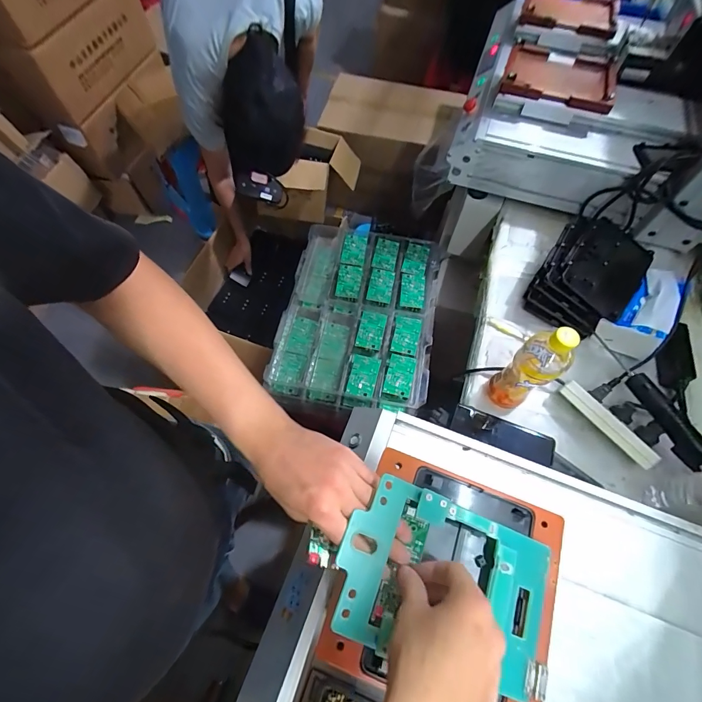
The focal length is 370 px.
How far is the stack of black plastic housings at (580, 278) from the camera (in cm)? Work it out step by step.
Edges: (617, 224), (553, 326)
Real span ≈ 23.3 cm
Span in pixels = √((617 − 553)² + (326 − 224)²) = 120 px
Distance = focal length × real span ÷ span in pixels = 370 × 23.3 ÷ 120 = 71.8 cm
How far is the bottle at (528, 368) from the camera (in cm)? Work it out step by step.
Edges: (492, 402), (575, 330)
Real span ≈ 17.1 cm
Span in pixels = √((575 − 492)² + (402 − 330)²) = 110 px
Distance = focal length × real span ÷ span in pixels = 370 × 17.1 ÷ 110 = 57.5 cm
